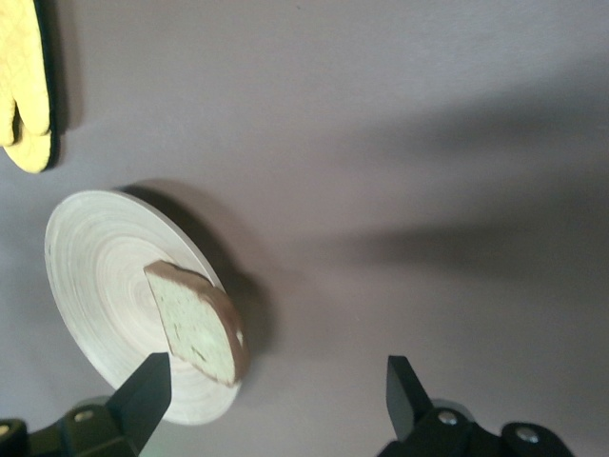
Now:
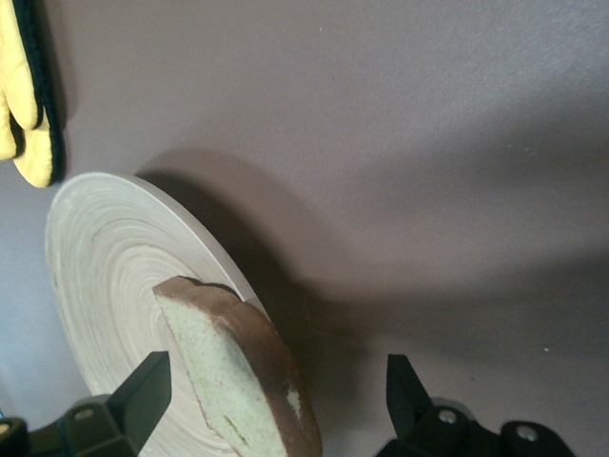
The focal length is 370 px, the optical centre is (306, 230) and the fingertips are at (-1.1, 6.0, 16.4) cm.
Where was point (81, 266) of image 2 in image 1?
[75, 242]
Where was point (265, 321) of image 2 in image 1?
[227, 298]
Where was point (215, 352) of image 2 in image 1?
[195, 312]
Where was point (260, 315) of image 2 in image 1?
[224, 295]
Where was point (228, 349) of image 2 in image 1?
[207, 312]
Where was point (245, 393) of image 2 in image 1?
[212, 333]
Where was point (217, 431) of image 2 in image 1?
[181, 357]
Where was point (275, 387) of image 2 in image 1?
[231, 331]
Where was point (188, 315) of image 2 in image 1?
[177, 290]
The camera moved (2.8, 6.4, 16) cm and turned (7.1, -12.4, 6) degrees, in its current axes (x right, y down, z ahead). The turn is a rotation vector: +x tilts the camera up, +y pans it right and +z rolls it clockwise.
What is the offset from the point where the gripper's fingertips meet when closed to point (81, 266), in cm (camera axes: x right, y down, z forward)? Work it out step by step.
In image 1: (75, 242)
Lens distortion: small
Corrected for the turn = (75, 242) rotated by (-7.1, 12.4, -6) degrees = (176, 303)
Disparity in x = 176 - 81 = 95 px
Pixels from centre = 176 - 306 = -130 px
Depth = (focal length × move right - pixels from centre × move ahead) / disparity = (370 × 2.8 - (-130) × 16) / 95 = (1036 - (-2080)) / 95 = 3116 / 95 = 32.8 cm
Right of the camera ≈ -20.2 cm
Down from the camera ≈ 3.2 cm
Offset = (right, down, depth) - fingertips = (-20.2, 3.2, 32.8) - (-1.1, 6.0, 16.4) = (-19.1, -2.8, 16.4) cm
Between the fingers? no
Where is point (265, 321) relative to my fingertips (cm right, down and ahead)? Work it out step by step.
In image 1: (227, 298)
Lens distortion: small
Corrected for the turn = (227, 298) rotated by (-7.1, 12.4, -6) degrees = (317, 349)
Disparity in x = 317 - 265 = 52 px
Pixels from centre = 317 - 306 = 11 px
Depth = (focal length × move right - pixels from centre × move ahead) / disparity = (370 × 2.8 - 11 × 16) / 52 = (1036 - 176) / 52 = 860 / 52 = 16.5 cm
Right of the camera = (x - centre x) × depth / focal length = (265 - 306) × 16.5 / 370 = -1.8 cm
Down from the camera = (y - centre y) × depth / focal length = (321 - 230) × 16.5 / 370 = 4.1 cm
Offset = (right, down, depth) - fingertips = (-1.8, 4.1, 16.5) - (-1.1, 6.0, 16.4) = (-0.7, -1.9, 0.1) cm
Between the fingers? no
